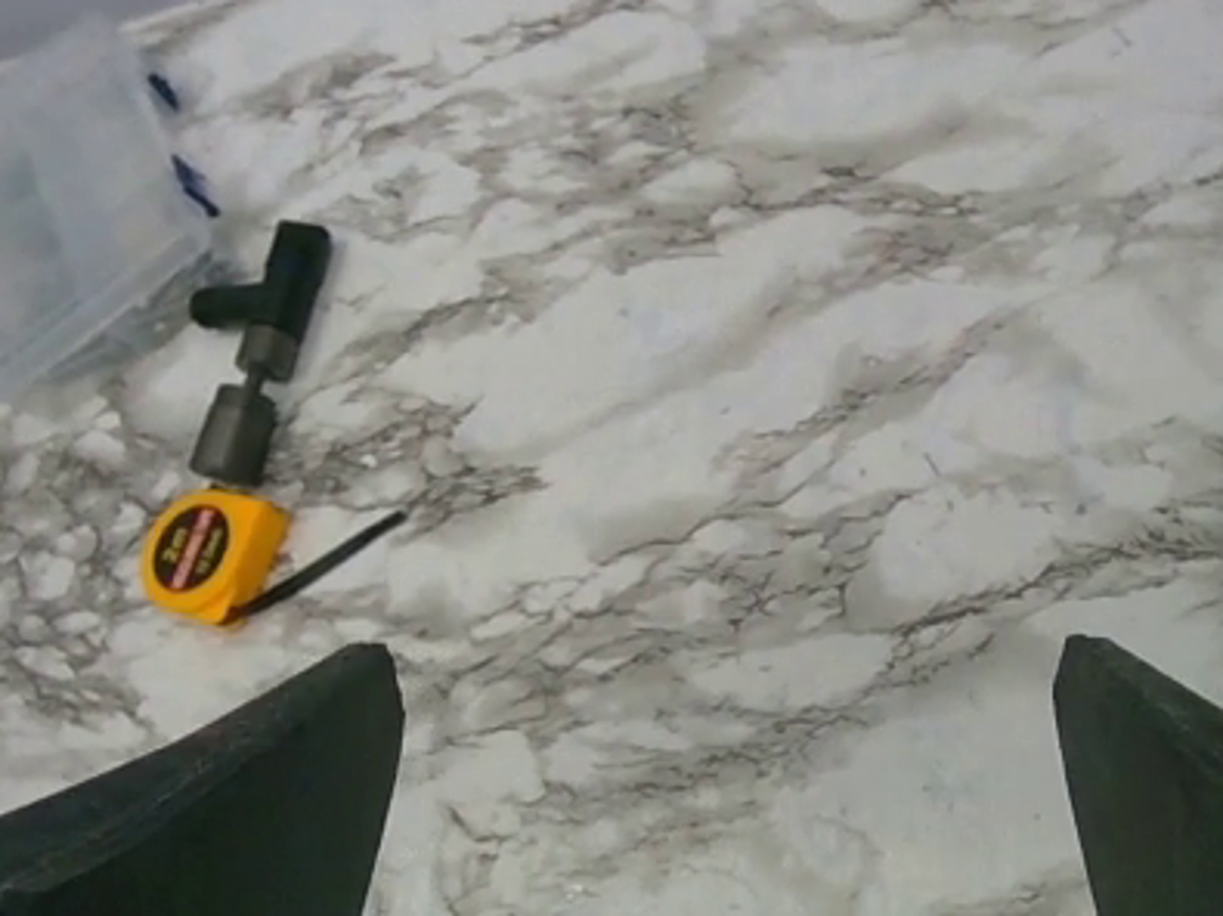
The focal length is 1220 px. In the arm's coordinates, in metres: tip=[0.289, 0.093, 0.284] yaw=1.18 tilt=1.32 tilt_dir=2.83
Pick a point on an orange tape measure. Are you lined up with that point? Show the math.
Orange tape measure: at (212, 552)
Where the gripper would land if it went straight down: (1029, 913)
Error right in the image ≈ -0.325 m
Error up in the image ≈ 0.158 m
Image right, in the arm's axes = (cos(yaw), sin(yaw)) = (cos(1.18), sin(1.18)) = (0.381, 0.925)
Image up, in the arm's axes = (-sin(yaw), cos(yaw)) = (-0.925, 0.381)
Move = error right × image right + error up × image up = -0.325 × (0.381, 0.925) + 0.158 × (-0.925, 0.381) = (-0.270, -0.240) m
New position = tip + move = (0.289, 0.093) + (-0.270, -0.240) = (0.019, -0.147) m
Distance to move = √((-0.270)² + (-0.240)²) = 0.361 m
Lined up (within 0.02 m)? 0.361 ≥ 0.02, so no
